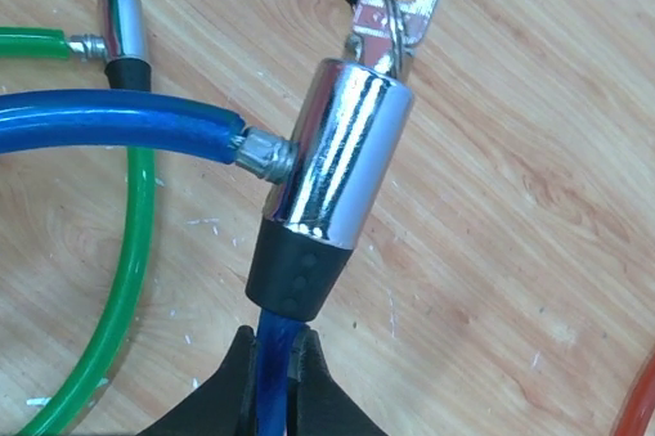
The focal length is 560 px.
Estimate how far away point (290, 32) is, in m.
0.308
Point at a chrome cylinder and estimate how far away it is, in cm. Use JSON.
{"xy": [355, 107], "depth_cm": 10.9}
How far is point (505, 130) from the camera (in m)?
0.337
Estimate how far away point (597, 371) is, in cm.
32.2
